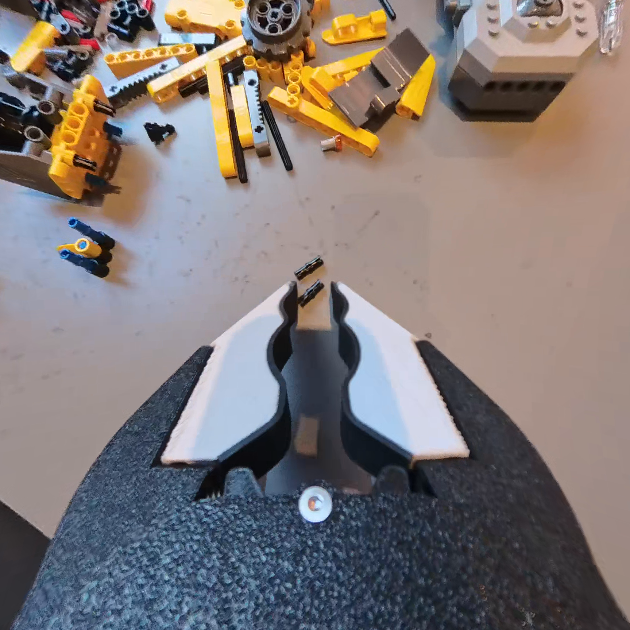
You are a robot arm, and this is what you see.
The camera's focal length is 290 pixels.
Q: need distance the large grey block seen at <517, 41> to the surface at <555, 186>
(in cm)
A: 7 cm.
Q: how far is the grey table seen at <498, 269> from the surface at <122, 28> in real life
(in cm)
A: 27 cm.
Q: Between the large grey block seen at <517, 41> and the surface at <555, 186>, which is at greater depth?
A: The surface at <555, 186>.
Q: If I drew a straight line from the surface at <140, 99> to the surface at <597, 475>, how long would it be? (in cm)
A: 32 cm.
